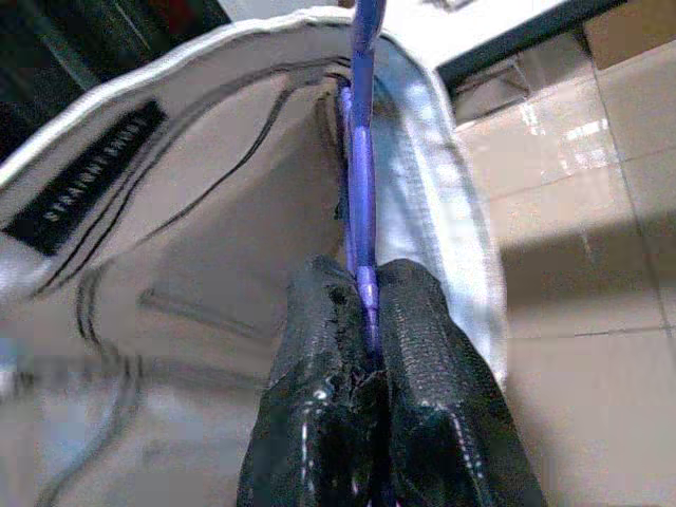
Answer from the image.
[request] Is the point at (292, 82) out past 7 cm from the camera? Answer yes or no.
[reply] yes
[request] Is the point at (357, 230) out past 20 cm from the camera? Answer yes or no.
[reply] no
[request] Is the point at (56, 239) out past 30 cm from the camera? Answer yes or no.
[reply] no
[request] Is the point at (424, 248) out past 30 cm from the camera? Answer yes or no.
[reply] no
[request] Is the point at (76, 220) out past 30 cm from the camera? Answer yes or no.
[reply] no
[request] Is the point at (71, 209) out past 30 cm from the camera? Answer yes or no.
[reply] no
